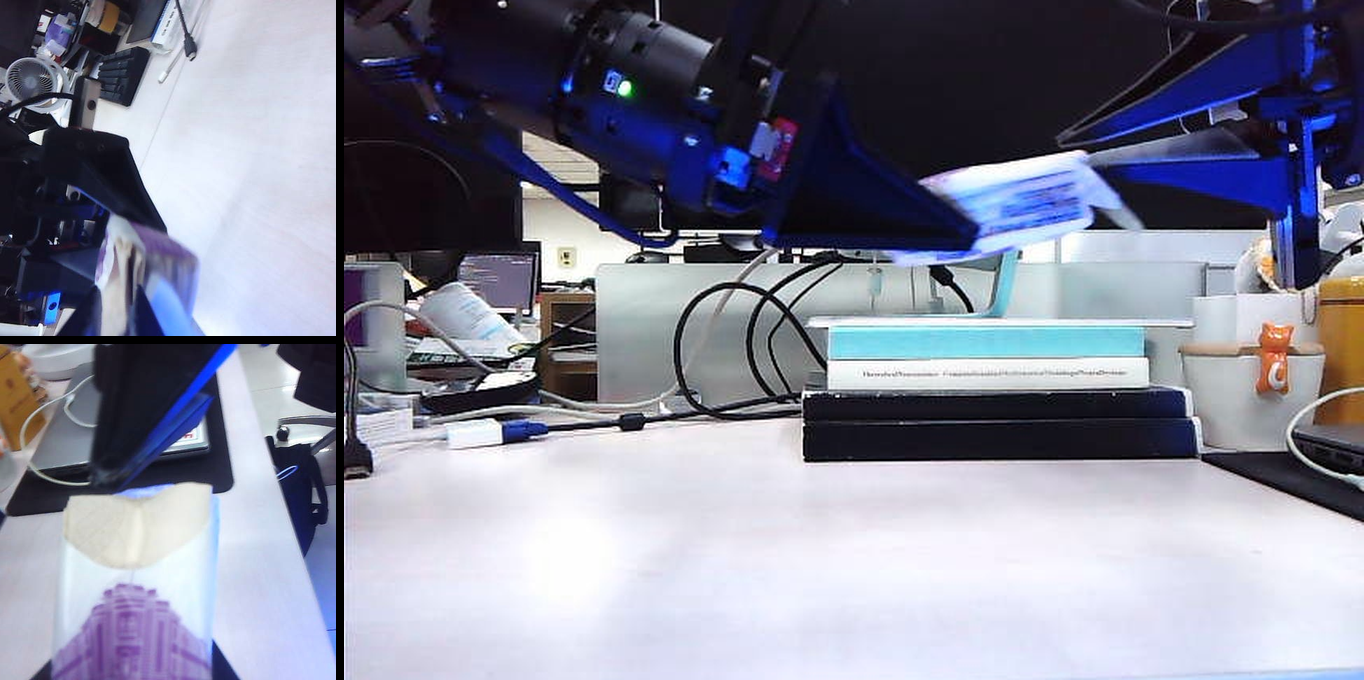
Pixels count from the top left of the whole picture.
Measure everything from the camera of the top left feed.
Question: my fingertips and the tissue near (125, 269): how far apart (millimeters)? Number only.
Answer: 12

